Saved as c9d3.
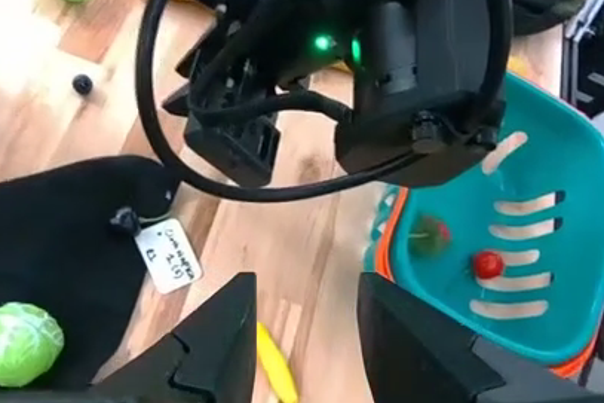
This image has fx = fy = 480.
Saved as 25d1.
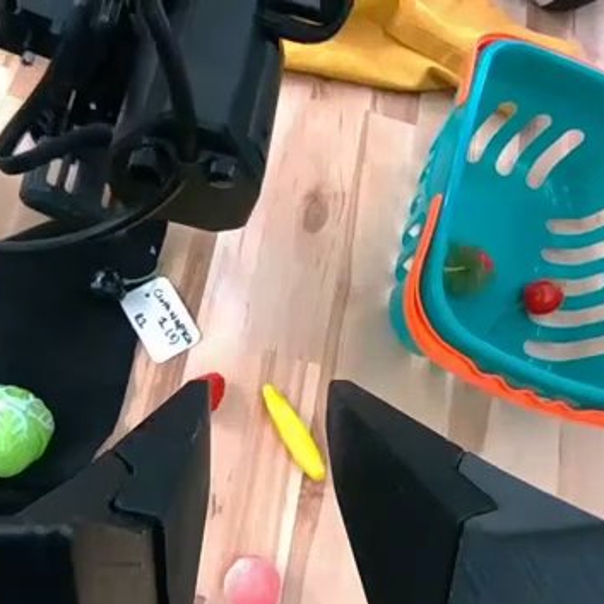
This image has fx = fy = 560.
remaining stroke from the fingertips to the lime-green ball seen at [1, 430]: 15.4 cm
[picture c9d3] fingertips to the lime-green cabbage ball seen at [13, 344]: 24.1 cm
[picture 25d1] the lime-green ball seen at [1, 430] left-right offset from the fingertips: 13.0 cm left
